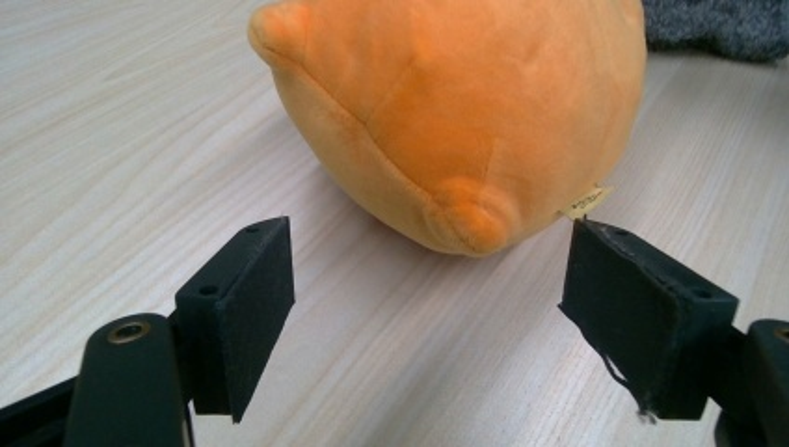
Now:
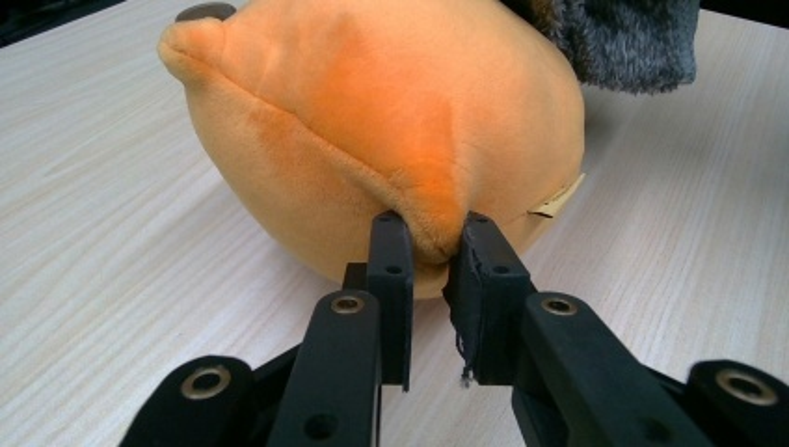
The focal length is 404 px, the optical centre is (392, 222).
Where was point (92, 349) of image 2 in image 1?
[172, 242]
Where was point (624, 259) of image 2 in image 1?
[647, 211]
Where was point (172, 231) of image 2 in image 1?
[236, 145]
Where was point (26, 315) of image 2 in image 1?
[108, 207]
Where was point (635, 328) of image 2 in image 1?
hidden
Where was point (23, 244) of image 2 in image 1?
[93, 143]
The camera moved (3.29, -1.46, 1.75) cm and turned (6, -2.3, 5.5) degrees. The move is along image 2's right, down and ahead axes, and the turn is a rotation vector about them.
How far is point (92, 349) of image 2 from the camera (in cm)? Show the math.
In image 1: (172, 242)
Lens distortion: small
Corrected for the turn = (172, 242) rotated by (-6, 2.3, -5.5) degrees = (195, 304)
Shift in x = 195 - 92 = 103 px
Pixels from centre = 195 - 392 = -197 px
Depth = (focal length · move right - pixels from centre · move ahead) / shift = (404 · 3.29 - (-197) · 1.75) / 103 = (1329.16 - (-344.75)) / 103 = 1673.91 / 103 = 16.3 cm
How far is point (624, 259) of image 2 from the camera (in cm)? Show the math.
In image 1: (647, 211)
Lens distortion: small
Corrected for the turn = (647, 211) rotated by (-6, 2.3, -5.5) degrees = (670, 228)
Shift in x = 670 - 624 = 46 px
Pixels from centre = 670 - 392 = 278 px
Depth = (focal length · move right - pixels from centre · move ahead) / shift = (404 · 3.29 - 278 · 1.75) / 46 = (1329.16 - 486.5) / 46 = 842.66 / 46 = 18.3 cm
